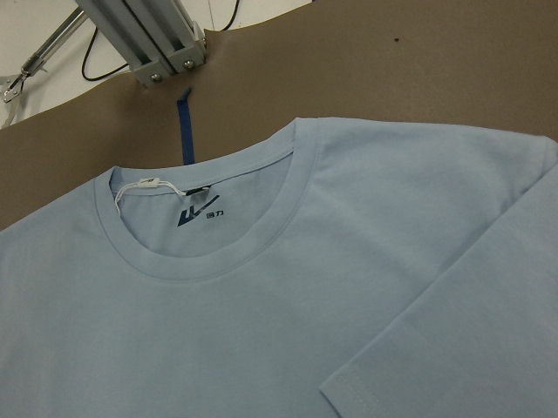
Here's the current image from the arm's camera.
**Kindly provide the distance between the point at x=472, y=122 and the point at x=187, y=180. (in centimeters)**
Best guess: 21.2 centimeters.

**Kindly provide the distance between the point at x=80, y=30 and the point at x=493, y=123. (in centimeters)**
Best guess: 63.5 centimeters.

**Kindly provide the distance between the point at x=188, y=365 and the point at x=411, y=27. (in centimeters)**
Best guess: 30.1 centimeters.

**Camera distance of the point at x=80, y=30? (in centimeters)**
Estimated at 64.2 centimeters.

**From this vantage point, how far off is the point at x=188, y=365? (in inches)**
10.2 inches.

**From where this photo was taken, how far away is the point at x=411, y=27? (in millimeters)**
Depth: 321 millimeters.

